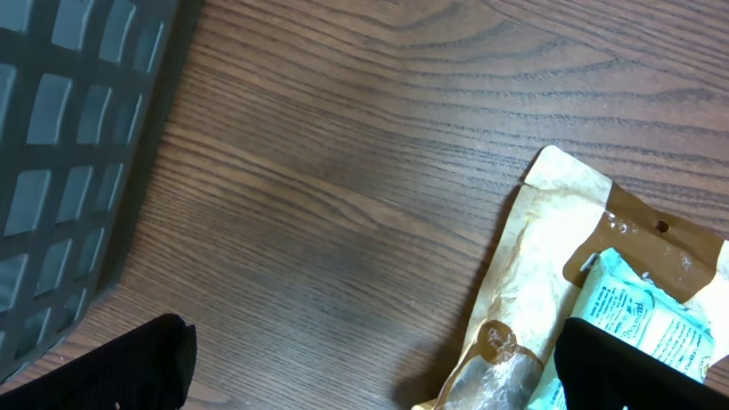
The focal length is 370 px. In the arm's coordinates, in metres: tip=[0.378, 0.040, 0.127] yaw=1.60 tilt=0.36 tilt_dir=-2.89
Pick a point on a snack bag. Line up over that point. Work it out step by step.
Snack bag: at (575, 216)
Spot straight below the gripper: (383, 238)
Error right in the picture ≈ 0.107 m
Error up in the picture ≈ 0.018 m
Picture right, in the arm's axes = (cos(yaw), sin(yaw)) = (cos(1.60), sin(1.60)) = (-0.029, 1.000)
Picture up, in the arm's axes = (-sin(yaw), cos(yaw)) = (-1.000, -0.029)
Move = error right · picture right + error up · picture up = 0.107 · (-0.029, 1.000) + 0.018 · (-1.000, -0.029) = (-0.021, 0.106) m
New position = tip + move = (0.378, 0.040) + (-0.021, 0.106) = (0.357, 0.146) m
Length of the move = √((-0.021)² + 0.106²) = 0.108 m
Lined up already (within 0.02 m)? 0.108 ≥ 0.02, so no
